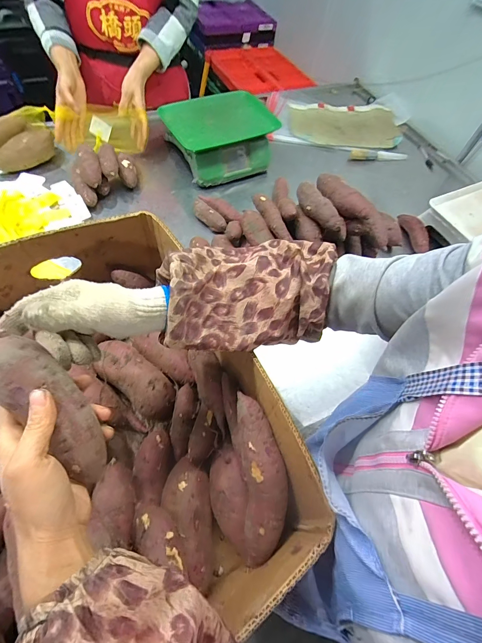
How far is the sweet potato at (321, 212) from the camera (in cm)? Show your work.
Edge pixels: (298, 186), (345, 237)
Real size ≈ 15.6 cm
Apparent size = √((345 − 298)² + (237 − 186)²) = 69 px
Focal length ≈ 300 px
Depth = focal length × real size ÷ apparent size = 300 × 15.6 ÷ 69 = 67.8 cm
